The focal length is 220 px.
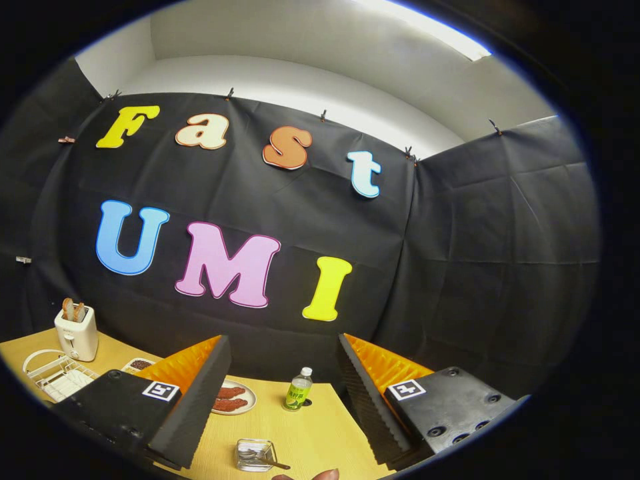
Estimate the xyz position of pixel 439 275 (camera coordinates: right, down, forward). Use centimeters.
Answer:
(52.2, 16.4, 83.9)

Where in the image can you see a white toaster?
[77, 331]

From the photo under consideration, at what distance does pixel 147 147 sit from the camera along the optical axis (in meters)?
0.633

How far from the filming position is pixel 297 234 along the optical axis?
85.0cm

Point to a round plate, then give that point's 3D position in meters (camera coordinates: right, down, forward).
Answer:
(235,398), at (-0.237, 0.561, 0.460)

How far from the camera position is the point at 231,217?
2.492 feet

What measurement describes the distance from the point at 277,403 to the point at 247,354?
10.99 inches

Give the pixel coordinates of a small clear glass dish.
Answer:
(254,455)

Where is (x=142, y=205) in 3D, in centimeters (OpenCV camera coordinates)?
(-66.8, -16.4, 62.4)

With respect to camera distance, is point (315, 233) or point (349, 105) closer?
point (315, 233)

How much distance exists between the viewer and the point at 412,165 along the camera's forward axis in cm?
113.0

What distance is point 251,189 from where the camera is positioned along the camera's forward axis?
31.44 inches

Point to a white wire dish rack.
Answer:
(55, 373)

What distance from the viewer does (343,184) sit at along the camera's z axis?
3.130 feet

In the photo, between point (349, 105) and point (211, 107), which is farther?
point (349, 105)

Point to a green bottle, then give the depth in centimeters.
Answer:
(298,389), 46.9 centimeters

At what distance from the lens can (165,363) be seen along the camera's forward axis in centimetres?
7.6

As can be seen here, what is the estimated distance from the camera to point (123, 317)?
0.539m

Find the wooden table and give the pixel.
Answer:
(316, 433)

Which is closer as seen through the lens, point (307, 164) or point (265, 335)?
point (265, 335)

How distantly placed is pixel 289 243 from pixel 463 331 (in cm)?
80.0

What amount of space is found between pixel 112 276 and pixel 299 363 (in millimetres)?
885

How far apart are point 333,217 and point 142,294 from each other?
0.855 metres
